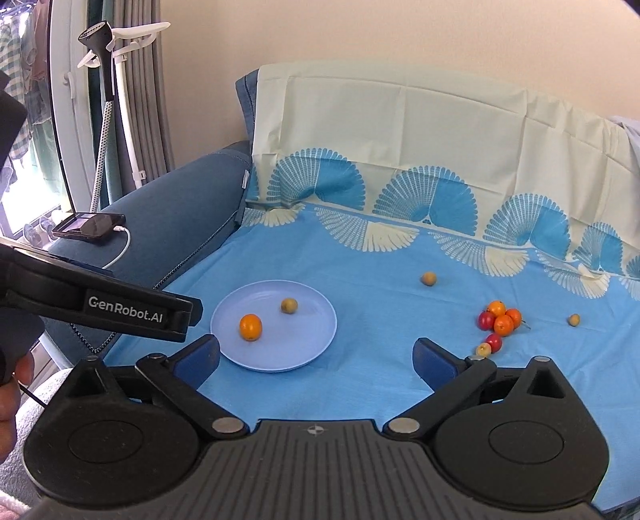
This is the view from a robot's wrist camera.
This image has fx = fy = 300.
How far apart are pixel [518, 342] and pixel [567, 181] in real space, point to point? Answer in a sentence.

I get 47.3 centimeters.

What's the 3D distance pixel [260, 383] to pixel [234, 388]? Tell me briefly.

About 3.6 centimeters, straight-line.

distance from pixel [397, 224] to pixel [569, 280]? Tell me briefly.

Estimated: 47.8 centimeters.

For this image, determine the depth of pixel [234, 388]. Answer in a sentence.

I'd estimate 36.4 centimeters.

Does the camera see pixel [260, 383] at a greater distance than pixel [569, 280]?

no

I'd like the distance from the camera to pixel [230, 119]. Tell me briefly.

Looks like 91.2 centimeters.

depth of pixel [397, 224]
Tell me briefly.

Roughly 71.5 centimeters from the viewpoint.

